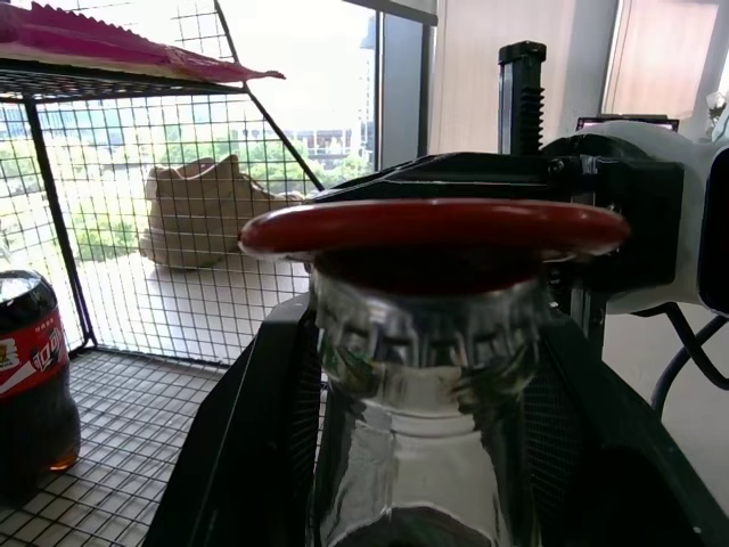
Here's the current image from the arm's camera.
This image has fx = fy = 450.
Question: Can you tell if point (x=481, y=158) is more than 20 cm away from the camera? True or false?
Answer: False

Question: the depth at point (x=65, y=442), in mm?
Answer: Roughly 244 mm

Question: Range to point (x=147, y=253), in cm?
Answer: Roughly 54.5 cm

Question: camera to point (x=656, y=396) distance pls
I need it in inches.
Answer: Roughly 9.3 in

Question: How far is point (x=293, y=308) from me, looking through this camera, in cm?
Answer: Roughly 8.0 cm

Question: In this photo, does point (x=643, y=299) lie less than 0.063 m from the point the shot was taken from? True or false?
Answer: False

